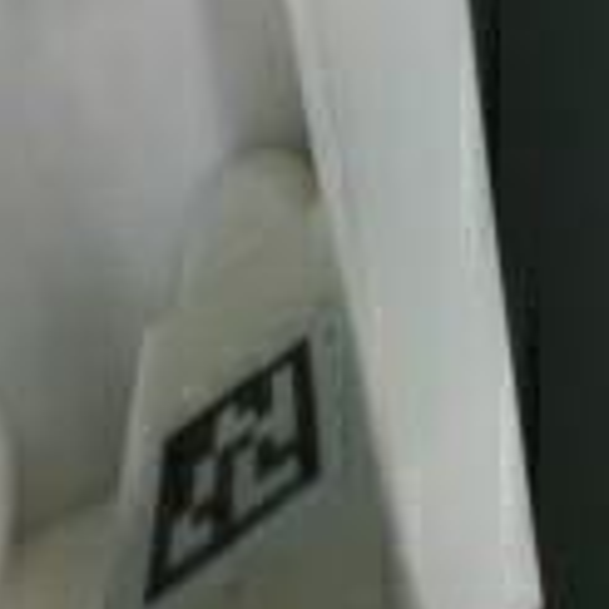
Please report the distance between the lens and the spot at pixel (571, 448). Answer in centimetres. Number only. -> 16.5
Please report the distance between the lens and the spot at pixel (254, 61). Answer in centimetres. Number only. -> 14.2
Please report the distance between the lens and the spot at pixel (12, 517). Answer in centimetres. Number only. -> 15.5
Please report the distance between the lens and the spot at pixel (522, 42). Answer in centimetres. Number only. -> 14.5
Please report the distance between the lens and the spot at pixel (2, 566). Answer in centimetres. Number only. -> 15.0
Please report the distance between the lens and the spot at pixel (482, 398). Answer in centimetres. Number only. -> 13.0
